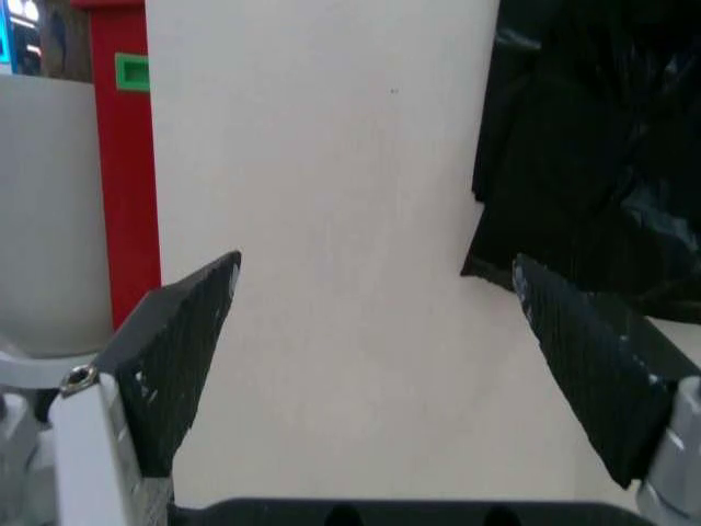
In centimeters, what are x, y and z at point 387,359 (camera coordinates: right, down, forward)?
(5.0, 9.1, 45.9)

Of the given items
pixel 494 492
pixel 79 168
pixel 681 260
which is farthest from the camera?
pixel 79 168

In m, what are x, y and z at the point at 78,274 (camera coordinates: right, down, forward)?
(-0.523, 0.012, 0.679)

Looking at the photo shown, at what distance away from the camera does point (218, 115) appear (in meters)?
0.41

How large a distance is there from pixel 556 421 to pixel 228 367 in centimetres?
43.8

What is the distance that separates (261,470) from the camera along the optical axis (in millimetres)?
498

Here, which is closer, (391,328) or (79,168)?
(391,328)

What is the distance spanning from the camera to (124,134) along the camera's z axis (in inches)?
22.45

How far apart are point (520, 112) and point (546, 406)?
0.28m

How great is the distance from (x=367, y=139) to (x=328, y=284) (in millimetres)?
139

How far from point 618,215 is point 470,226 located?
146 millimetres

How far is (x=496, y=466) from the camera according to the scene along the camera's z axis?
0.48 m

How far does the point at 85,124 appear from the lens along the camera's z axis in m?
0.63

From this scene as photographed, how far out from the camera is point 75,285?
0.68 metres

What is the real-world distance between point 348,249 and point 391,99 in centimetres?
13.9

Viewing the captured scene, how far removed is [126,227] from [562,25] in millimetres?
653

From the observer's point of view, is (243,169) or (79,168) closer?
(243,169)

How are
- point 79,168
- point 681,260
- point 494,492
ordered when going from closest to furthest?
point 681,260 < point 494,492 < point 79,168

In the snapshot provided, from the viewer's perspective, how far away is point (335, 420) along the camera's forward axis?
47.9 centimetres

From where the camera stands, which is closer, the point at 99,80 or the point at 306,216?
the point at 306,216

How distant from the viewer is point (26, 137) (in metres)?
0.60

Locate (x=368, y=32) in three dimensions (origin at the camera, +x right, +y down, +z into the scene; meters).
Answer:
(0.022, -0.190, 0.382)

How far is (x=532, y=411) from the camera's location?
463 millimetres
